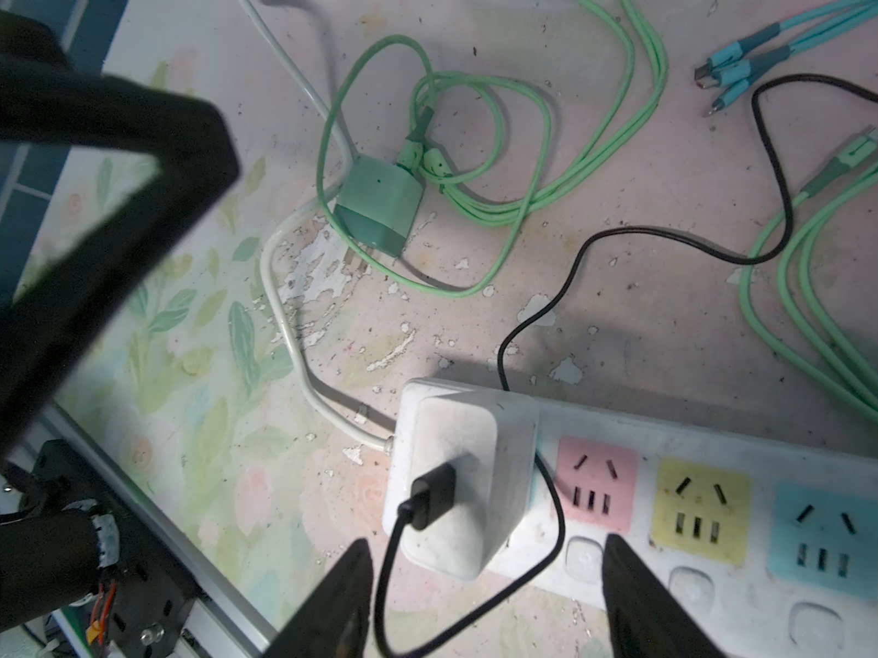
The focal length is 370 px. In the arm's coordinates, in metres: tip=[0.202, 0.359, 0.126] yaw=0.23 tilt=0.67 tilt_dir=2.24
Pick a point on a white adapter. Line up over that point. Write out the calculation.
White adapter: at (474, 430)
Spot straight below the gripper: (518, 506)
Gap right in the picture ≈ -0.009 m
Gap up in the picture ≈ 0.027 m
Picture right, in the arm's axes = (cos(yaw), sin(yaw)) = (cos(0.23), sin(0.23)) = (0.974, 0.228)
Picture up, in the arm's axes = (-sin(yaw), cos(yaw)) = (-0.228, 0.974)
Move = gap right × picture right + gap up × picture up = -0.009 × (0.974, 0.228) + 0.027 × (-0.228, 0.974) = (-0.015, 0.024) m
New position = tip + move = (0.202, 0.359) + (-0.015, 0.024) = (0.187, 0.383) m
Length of the move = √((-0.015)² + 0.024²) = 0.028 m
Lined up to begin with (within 0.02 m)? 0.028 ≥ 0.02, so no
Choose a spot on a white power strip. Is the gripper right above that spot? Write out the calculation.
White power strip: at (819, 554)
Spot straight below the gripper: (518, 506)
Gap right in the picture ≈ 0.106 m
Gap up in the picture ≈ -0.019 m
Picture right, in the arm's axes = (cos(yaw), sin(yaw)) = (cos(0.23), sin(0.23)) = (0.974, 0.228)
Picture up, in the arm's axes = (-sin(yaw), cos(yaw)) = (-0.228, 0.974)
Move = gap right × picture right + gap up × picture up = 0.106 × (0.974, 0.228) + (-0.019) × (-0.228, 0.974) = (0.108, 0.006) m
New position = tip + move = (0.202, 0.359) + (0.108, 0.006) = (0.310, 0.365) m
Length of the move = √(0.108² + 0.006²) = 0.108 m
Lined up (within 0.02 m)? 0.108 ≥ 0.02, so no
